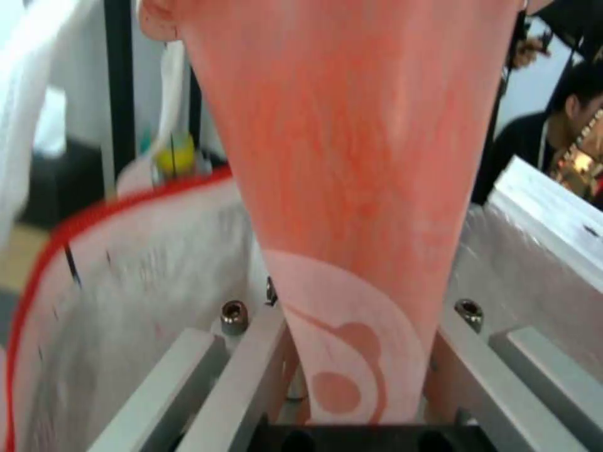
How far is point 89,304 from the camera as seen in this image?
0.547 feet

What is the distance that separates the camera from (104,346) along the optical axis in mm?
176

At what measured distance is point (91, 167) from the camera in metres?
0.570

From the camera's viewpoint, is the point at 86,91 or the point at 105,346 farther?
the point at 86,91

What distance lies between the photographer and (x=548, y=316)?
0.745ft

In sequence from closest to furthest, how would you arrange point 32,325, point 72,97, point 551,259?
point 32,325 < point 551,259 < point 72,97

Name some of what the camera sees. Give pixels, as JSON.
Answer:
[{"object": "cup", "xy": [340, 189]}]

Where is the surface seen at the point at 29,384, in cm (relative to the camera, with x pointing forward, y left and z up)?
(13.5, 12.3, -5.2)

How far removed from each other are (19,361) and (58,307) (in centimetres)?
2.4

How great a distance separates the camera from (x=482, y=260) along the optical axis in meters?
0.273

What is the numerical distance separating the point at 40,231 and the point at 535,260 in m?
0.698

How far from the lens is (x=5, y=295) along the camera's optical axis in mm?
442

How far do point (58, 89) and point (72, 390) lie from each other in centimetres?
68.8

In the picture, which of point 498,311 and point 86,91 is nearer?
point 498,311

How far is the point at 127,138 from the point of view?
0.727 metres

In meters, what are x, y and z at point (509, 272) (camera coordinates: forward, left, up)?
(0.253, -0.172, -0.027)

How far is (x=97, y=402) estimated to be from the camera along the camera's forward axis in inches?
6.66

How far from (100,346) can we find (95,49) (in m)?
0.745
